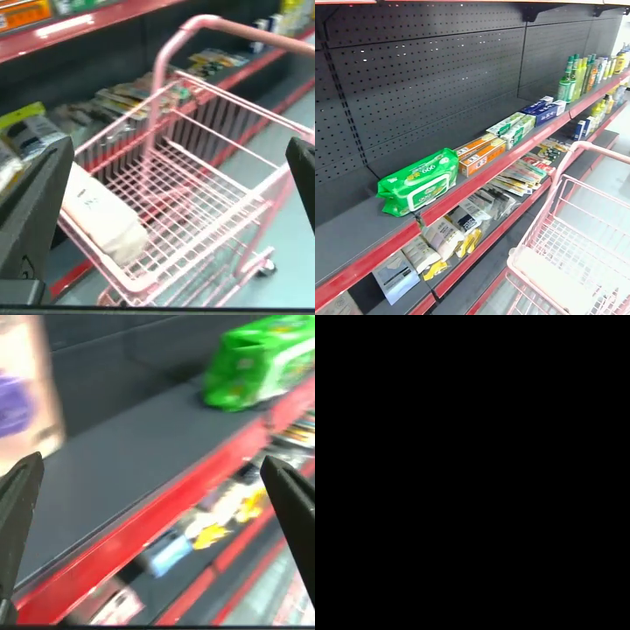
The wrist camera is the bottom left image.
camera distance difference the spot at pixel x=241, y=394 vs the shelf @ x=115, y=481: 10 cm.
distant one of the spot at pixel x=92, y=461, the spot at pixel x=258, y=612: The spot at pixel x=258, y=612.
distance from the shelf @ x=115, y=481 to the spot at pixel x=80, y=612: 40 cm.
the spot at pixel x=85, y=403 depth (from camera): 45 cm.
farther from lens, the spot at pixel x=27, y=426 or the spot at pixel x=80, y=612: The spot at pixel x=80, y=612.
the spot at pixel x=79, y=488 depth value: 31 cm.
dist the spot at pixel x=79, y=488 to the spot at pixel x=92, y=461: 5 cm.
